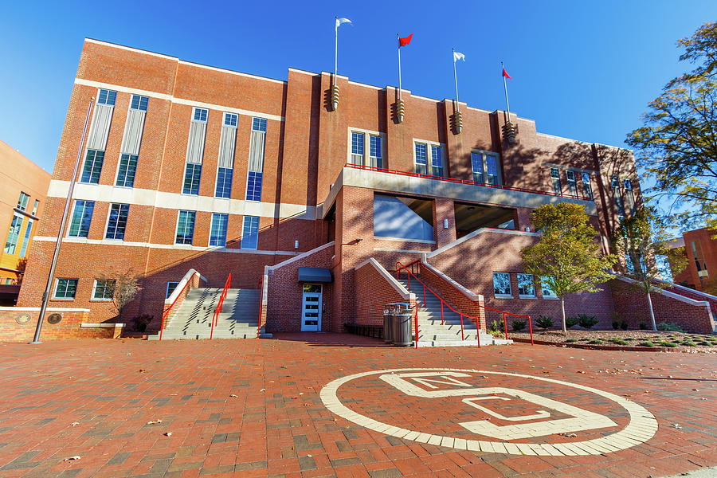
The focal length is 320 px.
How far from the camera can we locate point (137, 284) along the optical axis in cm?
1955

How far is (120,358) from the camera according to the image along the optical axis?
8172mm

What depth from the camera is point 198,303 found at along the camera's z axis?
52.6 ft

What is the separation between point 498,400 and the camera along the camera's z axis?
14.7 feet

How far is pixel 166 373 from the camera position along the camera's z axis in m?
6.21

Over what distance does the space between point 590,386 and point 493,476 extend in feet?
13.9

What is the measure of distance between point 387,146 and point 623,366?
22.9m

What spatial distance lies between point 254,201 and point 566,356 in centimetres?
2093

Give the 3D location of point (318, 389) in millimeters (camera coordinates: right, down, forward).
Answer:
(-641, 2404, 5051)

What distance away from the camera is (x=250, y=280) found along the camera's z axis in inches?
867

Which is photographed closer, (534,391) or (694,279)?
(534,391)

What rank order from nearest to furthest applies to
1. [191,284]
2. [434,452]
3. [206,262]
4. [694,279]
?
[434,452] < [191,284] < [206,262] < [694,279]

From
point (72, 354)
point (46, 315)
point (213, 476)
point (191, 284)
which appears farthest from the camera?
point (191, 284)

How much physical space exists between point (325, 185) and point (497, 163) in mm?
16890

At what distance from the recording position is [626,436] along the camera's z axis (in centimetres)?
320

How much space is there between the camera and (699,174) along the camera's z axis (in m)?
19.0

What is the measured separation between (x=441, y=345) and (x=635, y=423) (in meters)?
7.59

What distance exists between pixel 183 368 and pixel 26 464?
4364mm

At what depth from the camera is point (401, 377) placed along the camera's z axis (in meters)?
6.03

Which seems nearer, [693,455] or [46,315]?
[693,455]

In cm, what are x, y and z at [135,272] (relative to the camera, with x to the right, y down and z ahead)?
(-1401, 213, 1995)

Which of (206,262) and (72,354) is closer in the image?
(72,354)

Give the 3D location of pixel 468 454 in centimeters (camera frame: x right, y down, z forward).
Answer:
(97, 190, 279)
